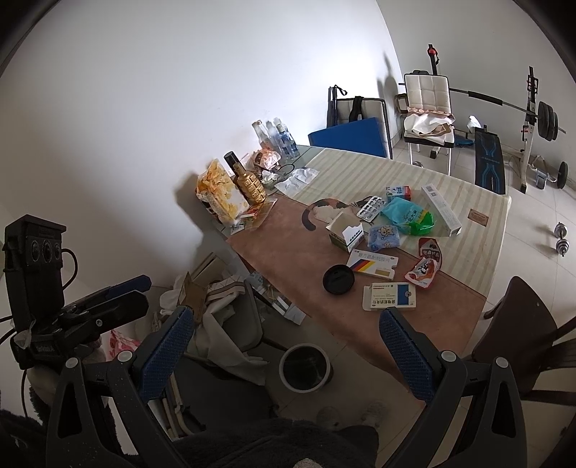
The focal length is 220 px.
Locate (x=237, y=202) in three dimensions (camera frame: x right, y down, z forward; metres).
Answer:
(-0.199, -0.182, 0.930)

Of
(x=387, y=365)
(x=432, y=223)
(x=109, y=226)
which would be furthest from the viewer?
(x=109, y=226)

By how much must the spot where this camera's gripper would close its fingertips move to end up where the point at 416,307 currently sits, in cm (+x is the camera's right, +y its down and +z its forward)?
(32.7, 11.6, 34.1)

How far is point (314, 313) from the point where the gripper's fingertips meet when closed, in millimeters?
499

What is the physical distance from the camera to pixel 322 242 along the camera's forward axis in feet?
2.35

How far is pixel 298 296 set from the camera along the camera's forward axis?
64.0 cm

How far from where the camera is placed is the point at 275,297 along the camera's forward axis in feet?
4.42

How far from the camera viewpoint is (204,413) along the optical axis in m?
0.62

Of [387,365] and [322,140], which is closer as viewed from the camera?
[387,365]

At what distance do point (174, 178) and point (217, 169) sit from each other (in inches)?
9.09

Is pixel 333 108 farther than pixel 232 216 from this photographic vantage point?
Yes

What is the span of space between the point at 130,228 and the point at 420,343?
1081 mm

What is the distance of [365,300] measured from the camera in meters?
0.54

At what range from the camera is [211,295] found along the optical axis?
39.99 inches

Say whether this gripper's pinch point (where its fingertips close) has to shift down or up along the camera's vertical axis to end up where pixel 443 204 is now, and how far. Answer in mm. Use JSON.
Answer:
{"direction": "up", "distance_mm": 172}

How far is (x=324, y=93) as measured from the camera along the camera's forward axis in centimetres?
119.5

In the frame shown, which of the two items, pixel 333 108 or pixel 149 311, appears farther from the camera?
pixel 333 108

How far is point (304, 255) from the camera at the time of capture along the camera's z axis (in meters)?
0.71

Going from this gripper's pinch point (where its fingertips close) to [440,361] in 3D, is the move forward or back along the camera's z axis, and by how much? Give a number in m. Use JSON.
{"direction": "back", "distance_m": 0.074}

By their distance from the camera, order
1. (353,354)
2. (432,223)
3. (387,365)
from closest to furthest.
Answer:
(387,365), (432,223), (353,354)

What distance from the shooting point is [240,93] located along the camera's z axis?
89.6 cm

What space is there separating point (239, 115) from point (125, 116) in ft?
1.79

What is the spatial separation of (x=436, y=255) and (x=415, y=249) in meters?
0.07

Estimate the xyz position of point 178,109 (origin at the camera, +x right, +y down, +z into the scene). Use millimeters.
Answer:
(-453, -588, 758)

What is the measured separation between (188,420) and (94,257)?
797 mm

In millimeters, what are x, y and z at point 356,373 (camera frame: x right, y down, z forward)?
(381, 673, 999)

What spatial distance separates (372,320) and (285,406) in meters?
0.91
